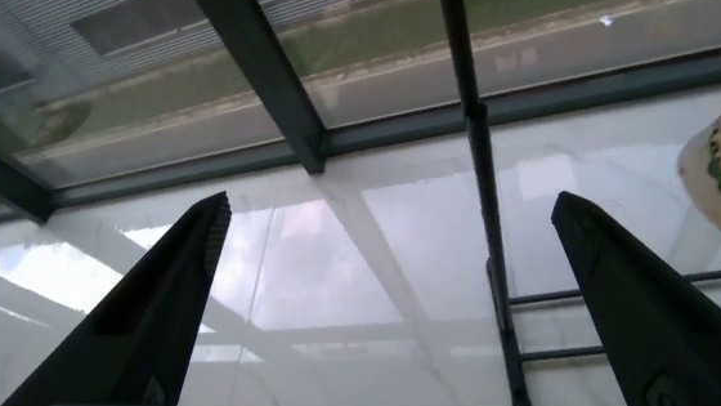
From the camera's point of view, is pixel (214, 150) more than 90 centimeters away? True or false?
true
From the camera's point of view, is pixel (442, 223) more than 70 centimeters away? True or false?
true
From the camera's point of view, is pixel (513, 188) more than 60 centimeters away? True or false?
true
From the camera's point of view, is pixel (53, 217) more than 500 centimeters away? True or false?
false
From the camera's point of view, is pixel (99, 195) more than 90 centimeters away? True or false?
true
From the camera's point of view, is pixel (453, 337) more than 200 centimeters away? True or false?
false
